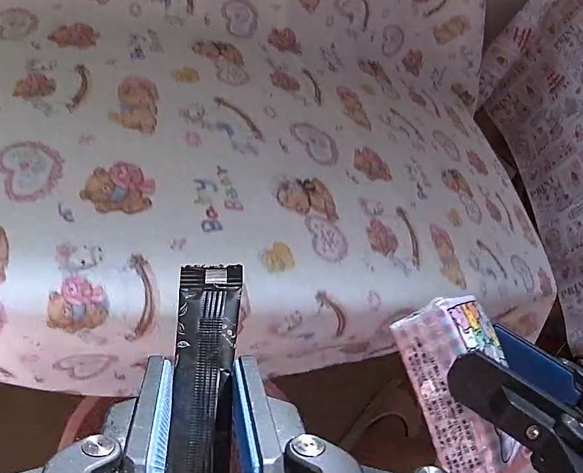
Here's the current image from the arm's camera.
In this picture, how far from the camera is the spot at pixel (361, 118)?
about 30.3 cm
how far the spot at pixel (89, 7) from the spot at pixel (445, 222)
about 29.4 cm
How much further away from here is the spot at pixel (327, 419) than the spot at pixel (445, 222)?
about 33.6 cm
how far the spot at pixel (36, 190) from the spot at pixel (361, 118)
about 23.5 cm
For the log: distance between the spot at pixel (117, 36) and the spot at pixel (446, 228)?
about 26.2 cm
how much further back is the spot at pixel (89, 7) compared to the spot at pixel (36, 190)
about 7.7 cm
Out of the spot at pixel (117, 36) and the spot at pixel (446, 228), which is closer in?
the spot at pixel (117, 36)
